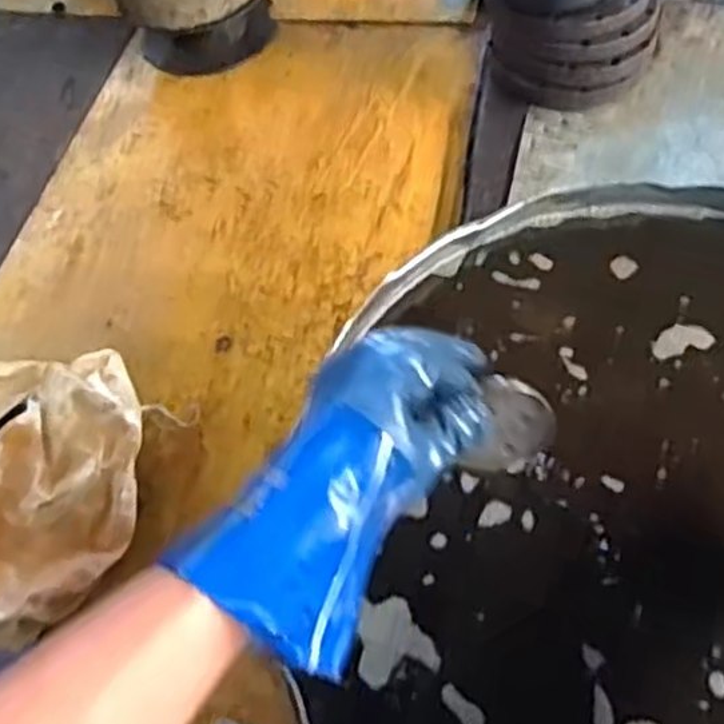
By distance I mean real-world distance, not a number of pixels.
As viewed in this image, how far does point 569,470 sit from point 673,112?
89.6 centimetres

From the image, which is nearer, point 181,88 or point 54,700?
point 54,700

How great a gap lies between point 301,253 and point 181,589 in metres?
0.882

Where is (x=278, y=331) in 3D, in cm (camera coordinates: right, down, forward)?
(-11.4, -4.7, 123.5)

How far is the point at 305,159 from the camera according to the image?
140.0 cm

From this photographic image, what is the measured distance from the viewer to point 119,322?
1276 millimetres

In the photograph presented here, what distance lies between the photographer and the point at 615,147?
1.325m

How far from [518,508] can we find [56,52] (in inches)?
53.86

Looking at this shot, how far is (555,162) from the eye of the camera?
1.311 metres

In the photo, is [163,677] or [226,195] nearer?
[163,677]

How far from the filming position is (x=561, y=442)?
682 millimetres

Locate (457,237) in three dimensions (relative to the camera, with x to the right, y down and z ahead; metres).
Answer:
(0.084, -0.111, 0.776)

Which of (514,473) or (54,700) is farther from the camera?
(514,473)

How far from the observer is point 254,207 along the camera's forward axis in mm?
1364

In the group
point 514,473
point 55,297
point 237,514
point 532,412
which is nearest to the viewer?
point 237,514

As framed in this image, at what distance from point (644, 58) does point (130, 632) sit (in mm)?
1249

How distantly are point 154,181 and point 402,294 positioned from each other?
2.589ft

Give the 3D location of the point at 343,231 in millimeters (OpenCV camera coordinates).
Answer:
(-26, -196, 1309)

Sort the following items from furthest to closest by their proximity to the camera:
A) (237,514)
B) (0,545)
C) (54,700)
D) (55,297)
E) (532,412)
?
(55,297) > (0,545) > (532,412) > (237,514) > (54,700)

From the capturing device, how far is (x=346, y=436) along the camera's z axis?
502 millimetres

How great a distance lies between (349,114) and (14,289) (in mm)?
588

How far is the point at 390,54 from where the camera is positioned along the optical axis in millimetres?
1508

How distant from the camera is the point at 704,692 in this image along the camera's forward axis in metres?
0.588
